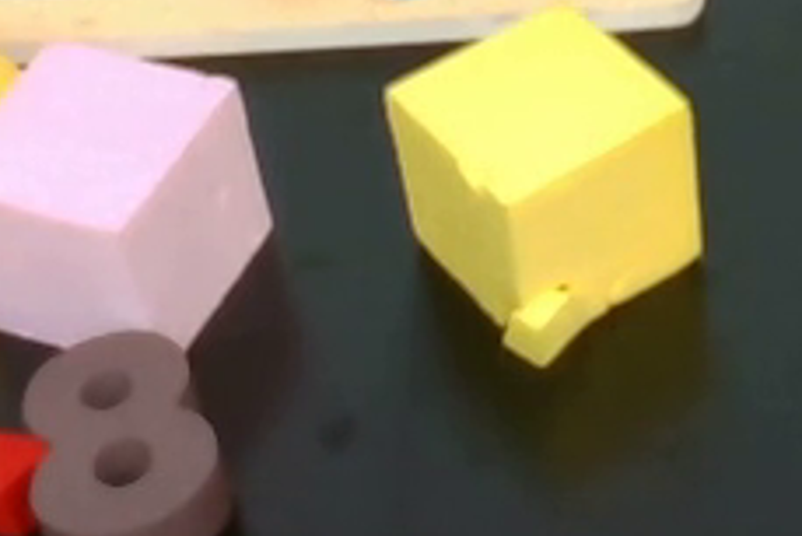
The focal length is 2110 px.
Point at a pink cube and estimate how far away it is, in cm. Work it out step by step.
Pixel: (103, 204)
Endpoints: (101, 50), (101, 334)
Size in the image = 334 - 50 = 284 px
Physical size: about 4.1 cm
Distance = focal length * physical size / size in the image = 2110 * 4.1 / 284 = 30.5 cm
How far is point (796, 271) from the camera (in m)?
0.297
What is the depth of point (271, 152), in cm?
32.5
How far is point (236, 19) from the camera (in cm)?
34.1
